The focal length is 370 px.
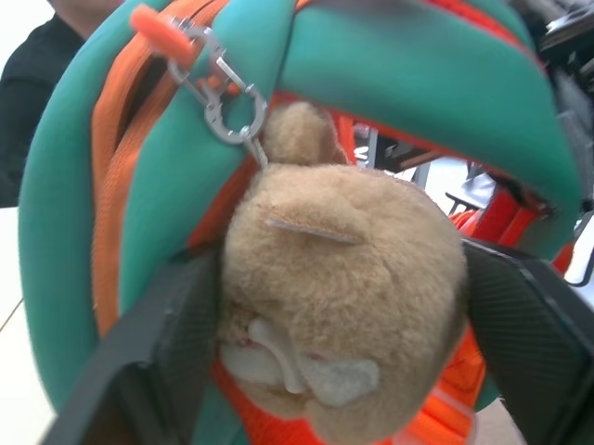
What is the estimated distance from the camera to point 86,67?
8.7cm

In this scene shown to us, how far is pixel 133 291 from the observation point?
0.082m

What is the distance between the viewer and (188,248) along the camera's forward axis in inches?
3.27

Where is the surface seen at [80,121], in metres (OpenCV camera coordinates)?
(-0.052, -0.024, 0.086)

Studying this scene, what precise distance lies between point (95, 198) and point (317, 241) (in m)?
0.057

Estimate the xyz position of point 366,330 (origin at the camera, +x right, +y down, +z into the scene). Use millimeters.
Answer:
(14, 22, 75)

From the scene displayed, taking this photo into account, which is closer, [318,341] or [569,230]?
[318,341]

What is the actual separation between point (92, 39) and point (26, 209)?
0.148 feet

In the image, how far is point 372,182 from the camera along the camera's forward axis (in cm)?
8.3

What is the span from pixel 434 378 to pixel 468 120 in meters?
0.063

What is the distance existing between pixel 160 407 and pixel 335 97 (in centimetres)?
7.7

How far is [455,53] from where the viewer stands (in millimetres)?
91

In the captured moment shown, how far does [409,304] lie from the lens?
0.076 meters

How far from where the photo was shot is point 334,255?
7.5cm

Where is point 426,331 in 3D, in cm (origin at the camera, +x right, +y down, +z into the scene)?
(2.7, 2.3, 7.7)

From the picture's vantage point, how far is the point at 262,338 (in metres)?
0.082

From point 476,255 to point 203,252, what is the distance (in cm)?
6.2

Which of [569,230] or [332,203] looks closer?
[332,203]

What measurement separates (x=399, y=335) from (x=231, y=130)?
0.058 meters

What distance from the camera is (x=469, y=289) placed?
0.085 meters
